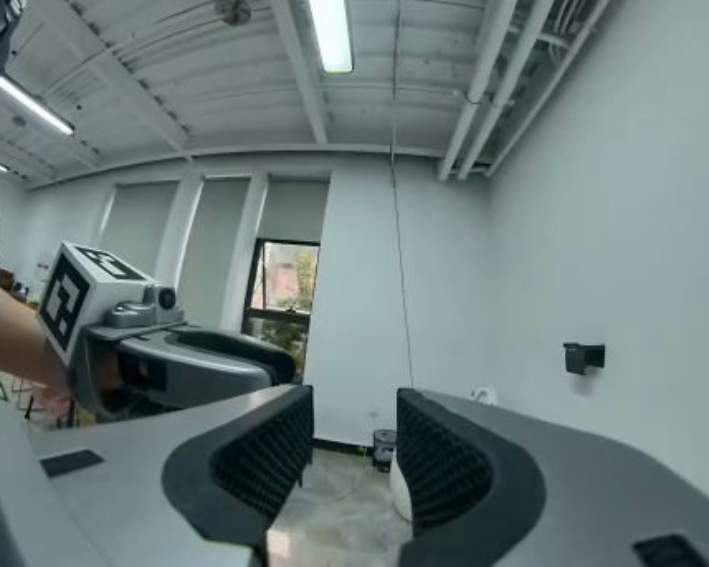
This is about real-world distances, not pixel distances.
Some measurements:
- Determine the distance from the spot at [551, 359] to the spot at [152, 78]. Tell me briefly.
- My estimate is 3.73 m.
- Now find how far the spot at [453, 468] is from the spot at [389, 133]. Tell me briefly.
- roughly 2.58 m
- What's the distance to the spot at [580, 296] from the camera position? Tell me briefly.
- 1.00 m from the camera.
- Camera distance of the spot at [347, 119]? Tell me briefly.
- Around 2.06 m.
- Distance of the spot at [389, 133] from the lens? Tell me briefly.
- 2.15 m or so.
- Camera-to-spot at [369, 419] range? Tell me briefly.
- Looks like 1.98 m.
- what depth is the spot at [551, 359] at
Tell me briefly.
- Estimated at 1.18 m.
